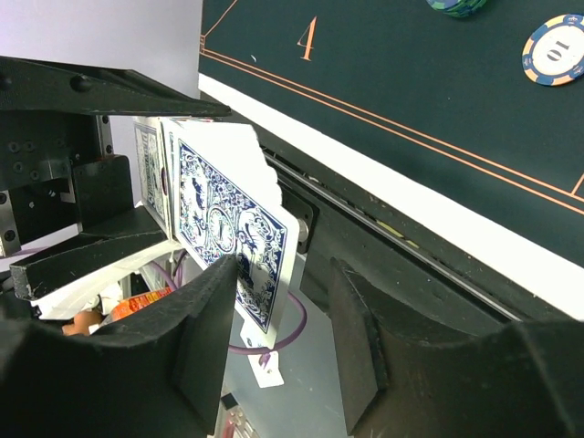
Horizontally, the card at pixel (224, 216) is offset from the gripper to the left.
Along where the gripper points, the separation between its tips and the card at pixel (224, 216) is 1 cm.
